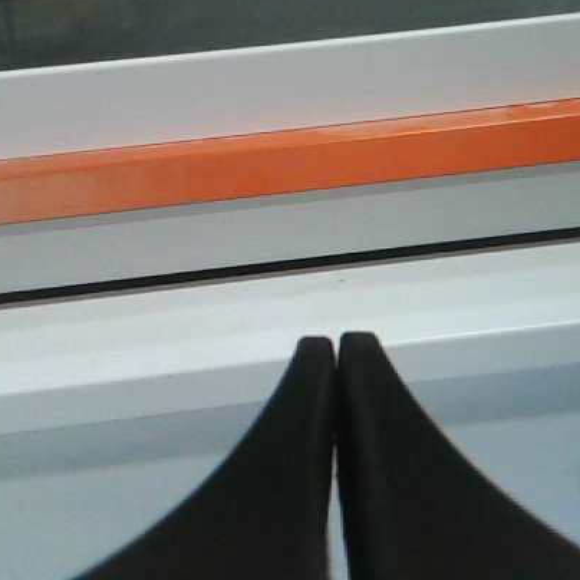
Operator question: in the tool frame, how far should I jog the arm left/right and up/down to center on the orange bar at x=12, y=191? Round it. It's 13 cm to the left and 3 cm down.
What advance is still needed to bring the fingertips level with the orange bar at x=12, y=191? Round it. Roughly 17 cm ahead of the tips.
